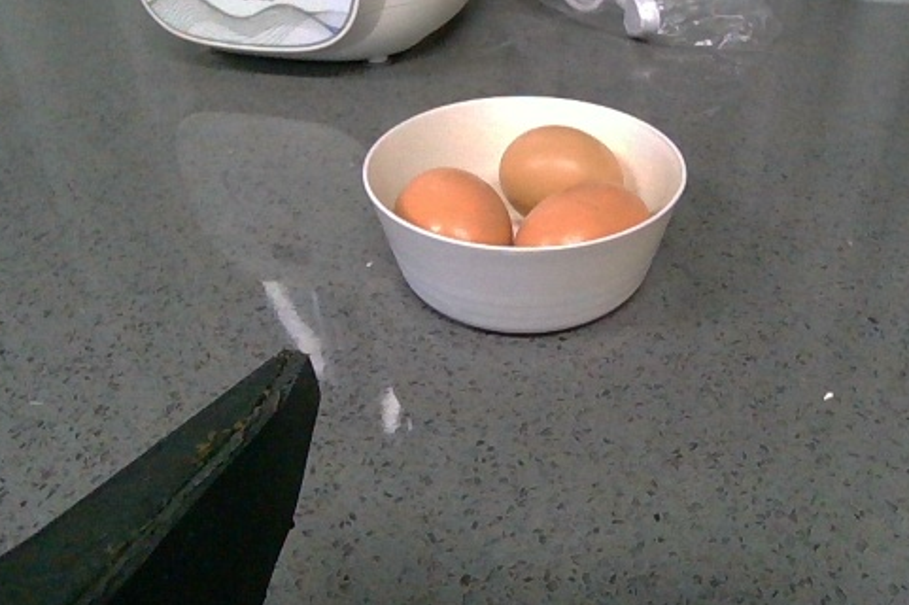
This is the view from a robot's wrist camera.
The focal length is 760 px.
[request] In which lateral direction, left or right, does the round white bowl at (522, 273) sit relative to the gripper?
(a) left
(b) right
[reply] a
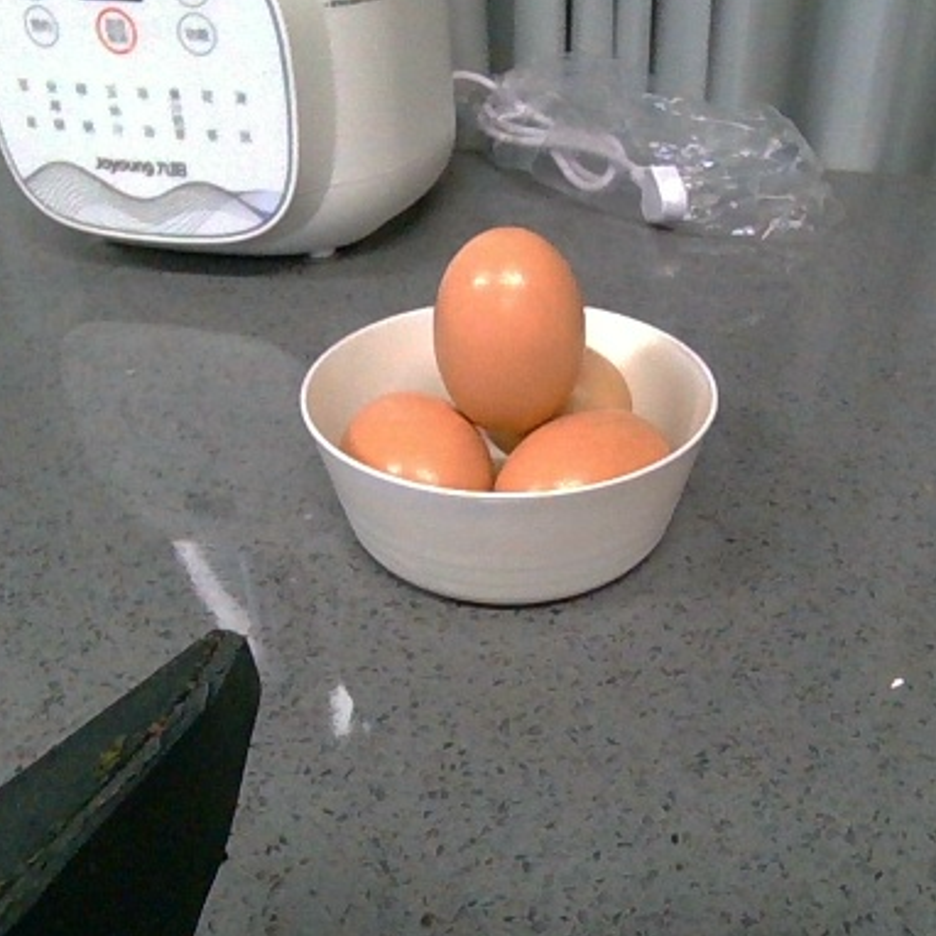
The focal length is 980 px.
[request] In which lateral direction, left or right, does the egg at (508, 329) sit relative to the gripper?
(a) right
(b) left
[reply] b
